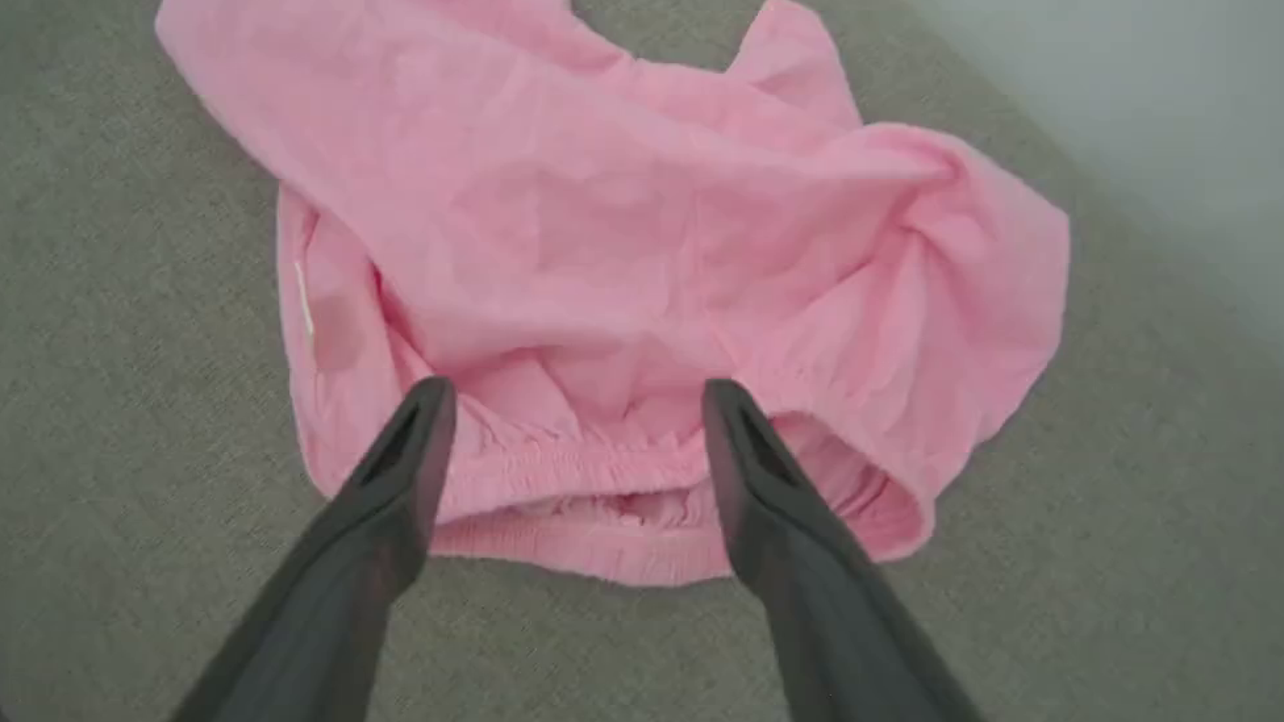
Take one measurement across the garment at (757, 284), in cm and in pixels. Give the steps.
Actual size: about 29.1 cm
Edge pixels: (277, 178), (1053, 350)
Size in the image = sqrt((1053 - 277)^2 + (350 - 178)^2) = 795 px
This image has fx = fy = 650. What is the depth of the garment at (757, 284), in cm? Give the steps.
Depth = focal length * actual size / size in the image = 650 * 29.1 / 795 = 23.8 cm
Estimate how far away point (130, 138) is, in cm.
25.2
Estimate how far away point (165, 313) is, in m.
0.240
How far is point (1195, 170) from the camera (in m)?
0.353
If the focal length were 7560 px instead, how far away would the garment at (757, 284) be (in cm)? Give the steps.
Depth = focal length * actual size / size in the image = 7560 * 29.1 / 795 = 276.7 cm
